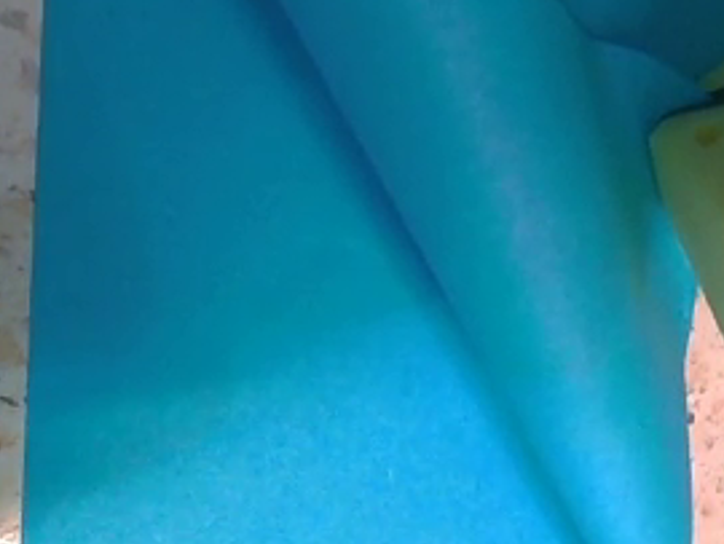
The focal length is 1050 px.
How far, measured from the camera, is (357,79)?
0.112 metres

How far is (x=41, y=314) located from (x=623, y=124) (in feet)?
0.245

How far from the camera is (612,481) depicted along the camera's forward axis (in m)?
0.140

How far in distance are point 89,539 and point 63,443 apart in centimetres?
1.2

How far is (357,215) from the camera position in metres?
0.124

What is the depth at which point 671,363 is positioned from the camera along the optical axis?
0.478ft

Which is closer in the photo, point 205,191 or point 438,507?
point 205,191

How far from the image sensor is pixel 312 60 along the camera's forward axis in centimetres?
11.5

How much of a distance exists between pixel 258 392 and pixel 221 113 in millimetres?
32

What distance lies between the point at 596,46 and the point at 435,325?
4.0cm

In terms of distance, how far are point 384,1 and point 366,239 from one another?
0.098ft

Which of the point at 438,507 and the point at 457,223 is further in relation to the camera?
the point at 438,507

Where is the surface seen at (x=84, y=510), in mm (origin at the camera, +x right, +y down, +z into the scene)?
(-31, 26, 115)

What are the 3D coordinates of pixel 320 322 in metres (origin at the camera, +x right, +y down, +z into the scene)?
(-0.005, 0.006, 0.124)

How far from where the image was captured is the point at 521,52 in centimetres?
11.2

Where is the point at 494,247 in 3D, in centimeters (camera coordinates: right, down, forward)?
(1.5, -0.3, 12.0)

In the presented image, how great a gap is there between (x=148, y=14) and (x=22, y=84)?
1.4cm

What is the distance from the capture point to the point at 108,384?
113 mm

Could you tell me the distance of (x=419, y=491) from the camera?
0.138 metres

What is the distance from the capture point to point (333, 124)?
119mm
